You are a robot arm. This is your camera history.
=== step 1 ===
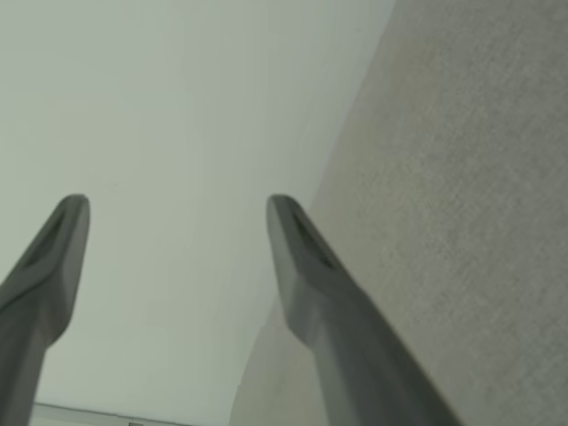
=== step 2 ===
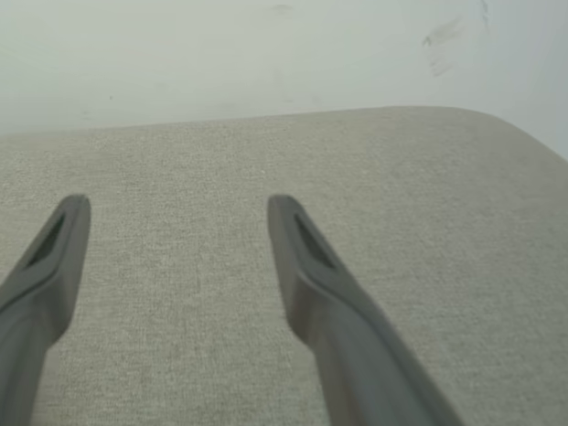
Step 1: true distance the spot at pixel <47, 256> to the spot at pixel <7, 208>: 0.716 m
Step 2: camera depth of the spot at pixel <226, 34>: 0.551 m
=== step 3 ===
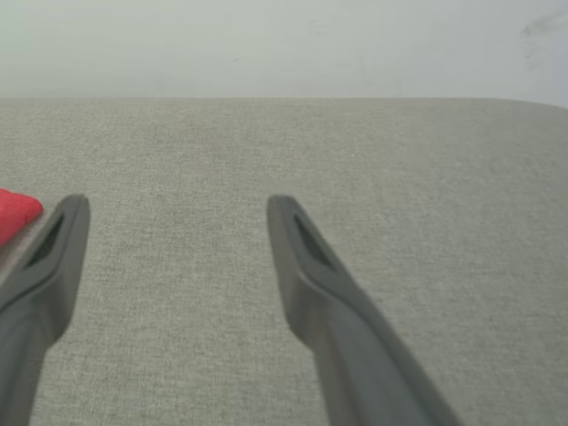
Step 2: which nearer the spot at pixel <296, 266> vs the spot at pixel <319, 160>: The spot at pixel <296, 266>
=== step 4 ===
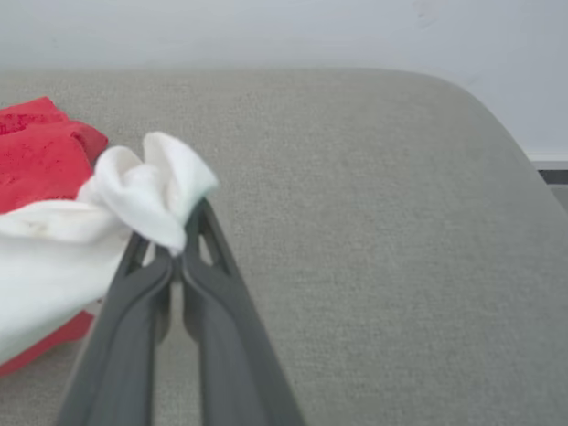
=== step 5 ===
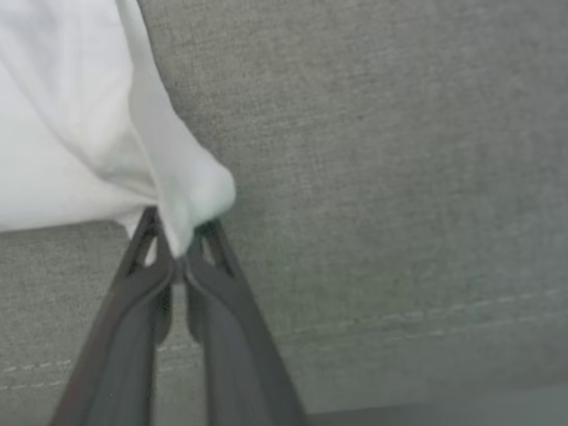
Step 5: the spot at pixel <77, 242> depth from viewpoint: 0.139 m
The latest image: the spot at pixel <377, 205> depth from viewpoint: 0.145 m
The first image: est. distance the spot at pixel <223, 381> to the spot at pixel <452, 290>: 0.867 m
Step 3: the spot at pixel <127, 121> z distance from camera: 0.397 m
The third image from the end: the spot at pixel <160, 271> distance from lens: 0.260 m
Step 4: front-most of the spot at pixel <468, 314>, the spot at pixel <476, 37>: The spot at pixel <468, 314>
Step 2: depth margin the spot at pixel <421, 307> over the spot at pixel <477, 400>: 0.039 m
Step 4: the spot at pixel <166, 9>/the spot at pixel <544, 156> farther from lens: The spot at pixel <544, 156>
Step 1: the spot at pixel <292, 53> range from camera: 0.575 m
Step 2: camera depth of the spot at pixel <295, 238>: 0.092 m
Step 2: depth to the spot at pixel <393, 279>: 0.284 m
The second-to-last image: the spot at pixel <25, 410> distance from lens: 0.213 m
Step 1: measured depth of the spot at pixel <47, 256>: 0.080 m
